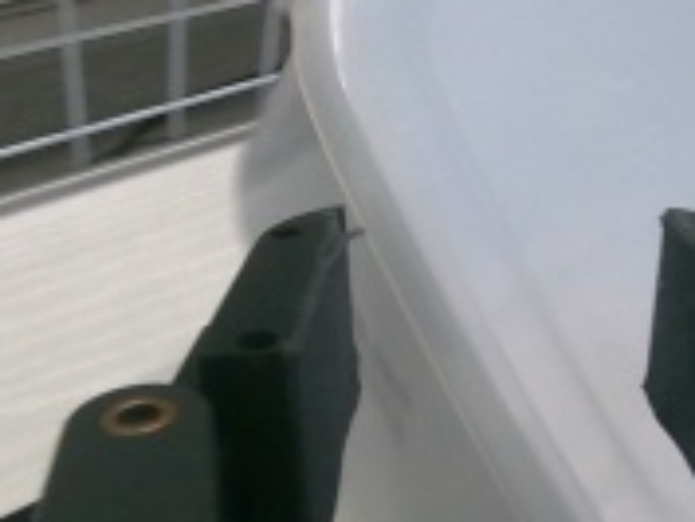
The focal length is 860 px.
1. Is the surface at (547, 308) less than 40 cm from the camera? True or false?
True.
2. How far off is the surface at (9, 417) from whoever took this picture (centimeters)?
38.8
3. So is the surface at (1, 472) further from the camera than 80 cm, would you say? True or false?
False.
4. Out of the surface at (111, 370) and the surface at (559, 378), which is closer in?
surface at (559, 378)
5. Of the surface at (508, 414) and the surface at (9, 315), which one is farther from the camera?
surface at (9, 315)
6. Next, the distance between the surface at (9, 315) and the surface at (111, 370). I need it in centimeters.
5.7
